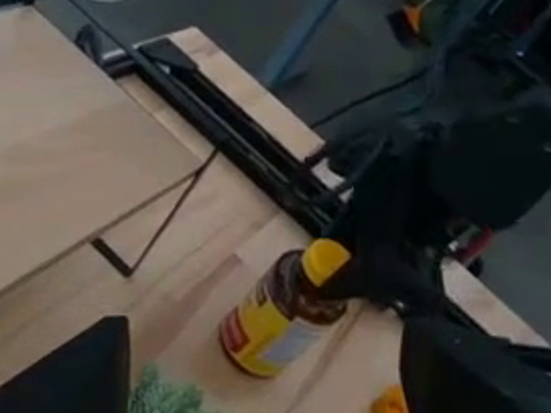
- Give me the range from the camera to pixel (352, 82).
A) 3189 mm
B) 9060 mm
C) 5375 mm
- A
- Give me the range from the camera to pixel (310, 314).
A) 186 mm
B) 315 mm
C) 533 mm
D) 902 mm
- C
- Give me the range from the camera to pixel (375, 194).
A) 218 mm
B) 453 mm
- B
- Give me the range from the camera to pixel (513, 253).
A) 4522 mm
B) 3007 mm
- B
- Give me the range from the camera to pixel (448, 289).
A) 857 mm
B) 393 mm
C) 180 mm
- A
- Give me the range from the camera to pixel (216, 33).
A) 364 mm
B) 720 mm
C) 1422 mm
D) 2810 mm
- D
